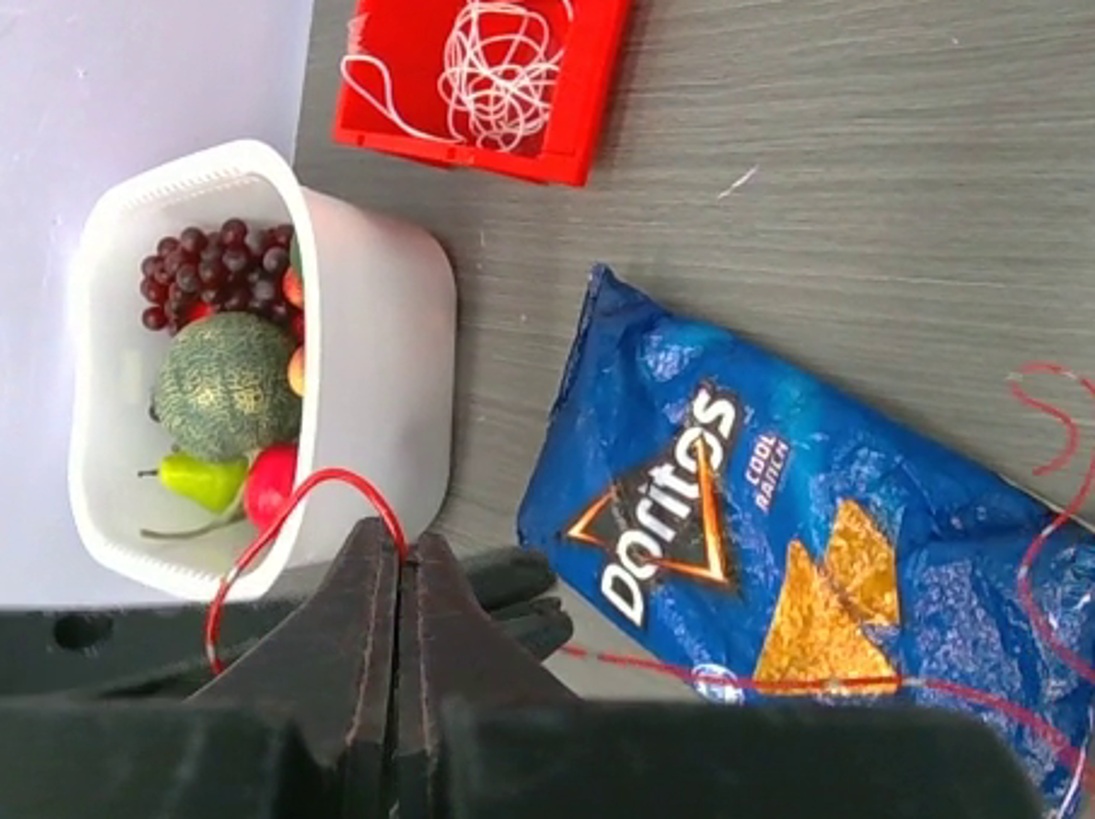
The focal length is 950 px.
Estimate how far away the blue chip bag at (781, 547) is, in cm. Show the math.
True span ≈ 27.5 cm
Edges: (549, 424), (1093, 712)
Apparent span = sqrt((1093 - 549)^2 + (712 - 424)^2) = 616 px
Distance from the camera = focal length * true span / apparent span = 950 * 27.5 / 616 = 42.4 cm
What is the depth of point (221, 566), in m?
0.68
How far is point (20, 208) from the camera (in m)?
0.74
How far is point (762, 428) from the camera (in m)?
0.45
